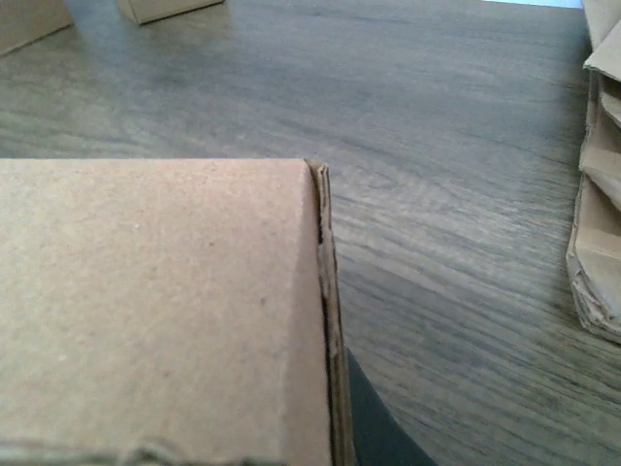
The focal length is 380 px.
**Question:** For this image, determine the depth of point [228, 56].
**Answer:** 14.1 in

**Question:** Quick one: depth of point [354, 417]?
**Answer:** 2.4 in

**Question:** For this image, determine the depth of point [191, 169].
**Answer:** 2.5 in

